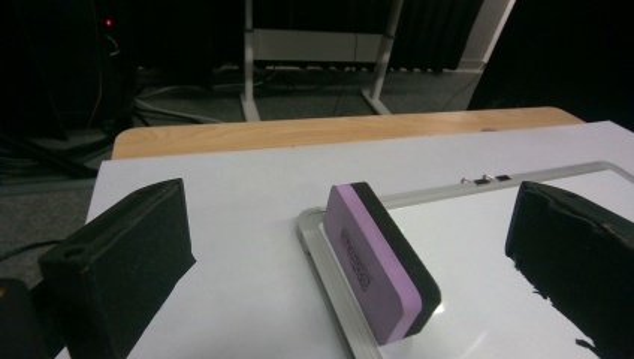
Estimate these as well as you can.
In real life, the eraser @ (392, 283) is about 111 millimeters long.
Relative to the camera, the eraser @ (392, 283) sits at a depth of 187 millimeters.
